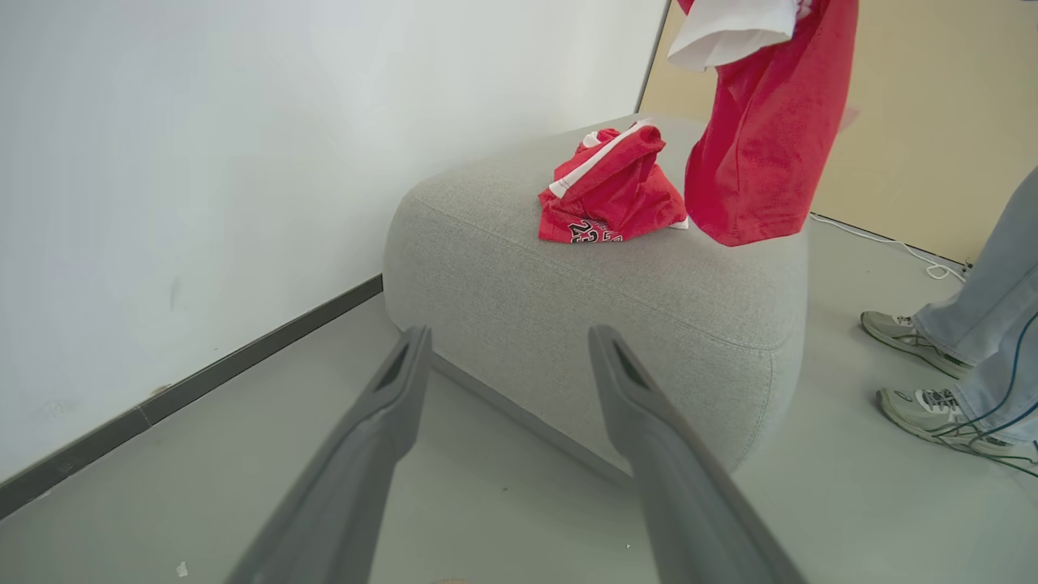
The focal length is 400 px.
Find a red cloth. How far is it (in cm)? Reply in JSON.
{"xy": [758, 156], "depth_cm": 30.4}
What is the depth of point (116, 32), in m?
0.367
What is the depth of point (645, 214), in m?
0.456
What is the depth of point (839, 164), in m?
1.573
